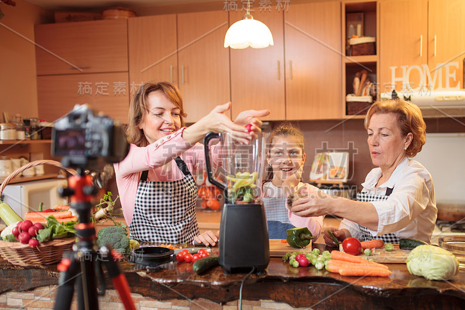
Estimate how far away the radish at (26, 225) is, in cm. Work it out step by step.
Edges: (18, 225), (33, 225)
Physical size ~ 4.5 cm
Size in pixels = 33 - 18 = 15 px
Focal length ~ 410 px
Distance = focal length * physical size / size in pixels = 410 * 4.5 / 15 = 123.0 cm
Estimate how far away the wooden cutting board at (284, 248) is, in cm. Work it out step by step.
Edges: (269, 248), (311, 248)
Physical size ~ 14.6 cm
Size in pixels = 311 - 269 = 42 px
Distance = focal length * physical size / size in pixels = 410 * 14.6 / 42 = 142.5 cm
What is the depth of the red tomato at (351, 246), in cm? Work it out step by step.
Edges: (342, 246), (361, 246)
Physical size ~ 6.5 cm
Size in pixels = 361 - 342 = 19 px
Distance = focal length * physical size / size in pixels = 410 * 6.5 / 19 = 140.3 cm
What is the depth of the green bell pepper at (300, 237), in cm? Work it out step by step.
Edges: (286, 237), (313, 237)
Physical size ~ 9.7 cm
Size in pixels = 313 - 286 = 27 px
Distance = focal length * physical size / size in pixels = 410 * 9.7 / 27 = 147.3 cm
